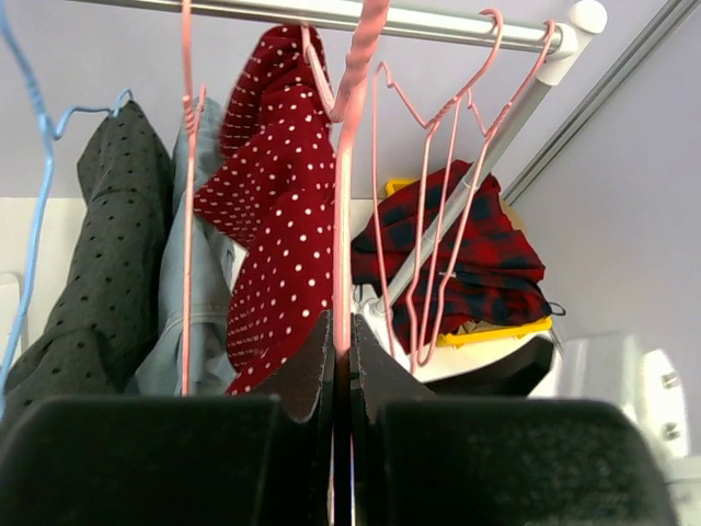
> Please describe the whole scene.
Several garments hang from a metal rail, including a dark dotted one, a light blue one and a red one with white dots, with some empty pink hangers to their right. A folded red and black plaid cloth lies on something yellow in the background. The dark jaws of a gripper fill the bottom of the view, with a pink hanger running down the middle.
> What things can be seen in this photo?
Clothes, wire hangers, a metal rail, gripper jaws
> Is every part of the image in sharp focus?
No, the pale object at the lower right is blurry, while much of the rest is fairly clear.
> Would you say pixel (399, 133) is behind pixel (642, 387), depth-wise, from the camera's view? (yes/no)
yes
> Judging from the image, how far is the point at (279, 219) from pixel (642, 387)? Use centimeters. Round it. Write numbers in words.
nineteen centimetres
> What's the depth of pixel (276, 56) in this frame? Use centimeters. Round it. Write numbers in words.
twenty-nine centimetres
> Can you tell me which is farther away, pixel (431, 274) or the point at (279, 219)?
pixel (431, 274)
